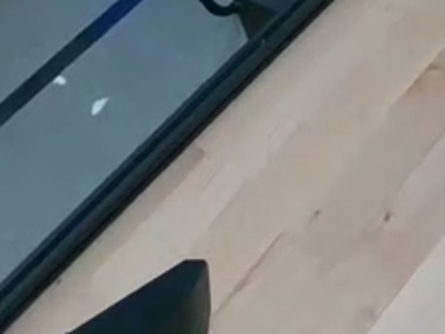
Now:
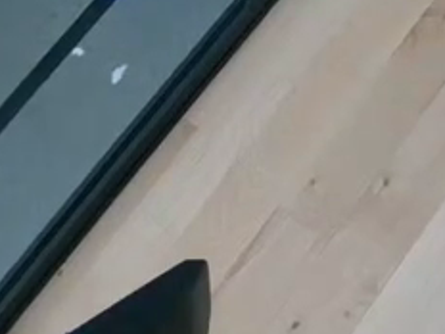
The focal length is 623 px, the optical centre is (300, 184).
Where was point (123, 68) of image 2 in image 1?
[104, 100]
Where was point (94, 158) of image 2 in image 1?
[66, 187]
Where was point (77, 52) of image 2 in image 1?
[59, 81]
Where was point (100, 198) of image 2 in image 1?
[107, 212]
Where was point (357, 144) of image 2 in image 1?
[361, 180]
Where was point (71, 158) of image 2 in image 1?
[42, 185]
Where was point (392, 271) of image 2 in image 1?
[389, 300]
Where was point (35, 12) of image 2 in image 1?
[20, 38]
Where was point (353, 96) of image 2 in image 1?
[359, 136]
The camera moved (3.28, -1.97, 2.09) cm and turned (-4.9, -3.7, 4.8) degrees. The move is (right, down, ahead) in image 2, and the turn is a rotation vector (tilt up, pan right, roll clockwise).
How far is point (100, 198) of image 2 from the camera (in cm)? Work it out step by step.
Match in image 1: (107, 212)
Lens distortion: small
Corrected for the turn = (107, 212) rotated by (4.9, 3.7, -4.8) degrees = (151, 173)
Disparity in x = 151 − 100 = 51 px
Pixels from centre = 151 − 300 = -149 px
Depth = (focal length × move right − pixels from centre × move ahead) / disparity = (623 × 3.28 − (-149) × 2.09) / 51 = (2043.44 − (-311.41)) / 51 = 2354.85 / 51 = 46.2 cm
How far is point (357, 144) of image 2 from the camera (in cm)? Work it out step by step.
Match in image 1: (361, 180)
Lens distortion: small
Corrected for the turn = (361, 180) rotated by (4.9, 3.7, -4.8) degrees = (399, 119)
Disparity in x = 399 − 357 = 42 px
Pixels from centre = 399 − 300 = 99 px
Depth = (focal length × move right − pixels from centre × move ahead) / disparity = (623 × 3.28 − 99 × 2.09) / 42 = (2043.44 − 206.91) / 42 = 1836.53 / 42 = 43.7 cm
